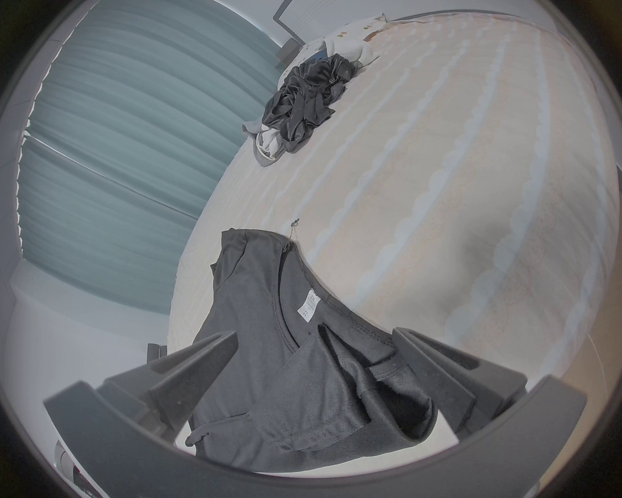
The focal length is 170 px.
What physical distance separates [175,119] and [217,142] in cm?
40.4

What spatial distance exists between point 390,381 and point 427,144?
0.219m

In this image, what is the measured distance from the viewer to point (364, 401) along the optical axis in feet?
0.304

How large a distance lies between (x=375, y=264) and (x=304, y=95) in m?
0.409

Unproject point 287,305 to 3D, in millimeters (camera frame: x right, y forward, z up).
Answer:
(-28, 197, -68)

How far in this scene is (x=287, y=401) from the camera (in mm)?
140

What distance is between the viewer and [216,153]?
3.977 feet

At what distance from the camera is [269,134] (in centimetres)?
34.5

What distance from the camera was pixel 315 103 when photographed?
30.5cm

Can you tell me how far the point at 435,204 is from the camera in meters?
0.120

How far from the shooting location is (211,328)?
31.8 cm

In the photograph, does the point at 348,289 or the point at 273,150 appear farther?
the point at 273,150

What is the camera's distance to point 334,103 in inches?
12.26

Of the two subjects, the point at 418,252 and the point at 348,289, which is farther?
the point at 348,289

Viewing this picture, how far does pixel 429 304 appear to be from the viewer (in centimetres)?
10.4

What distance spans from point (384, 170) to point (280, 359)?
0.242m

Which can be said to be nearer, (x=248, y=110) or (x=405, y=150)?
(x=405, y=150)

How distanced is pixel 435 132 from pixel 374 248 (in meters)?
0.147

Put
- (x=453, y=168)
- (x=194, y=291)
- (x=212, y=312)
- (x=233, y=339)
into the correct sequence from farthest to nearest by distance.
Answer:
(x=194, y=291)
(x=212, y=312)
(x=453, y=168)
(x=233, y=339)

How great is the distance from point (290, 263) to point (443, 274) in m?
0.166

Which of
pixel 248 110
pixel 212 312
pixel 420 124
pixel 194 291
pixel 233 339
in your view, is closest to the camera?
pixel 233 339

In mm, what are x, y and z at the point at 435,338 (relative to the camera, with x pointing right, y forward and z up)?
(86, 93, -62)

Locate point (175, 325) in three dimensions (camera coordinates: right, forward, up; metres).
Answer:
(-0.698, 0.682, -0.394)
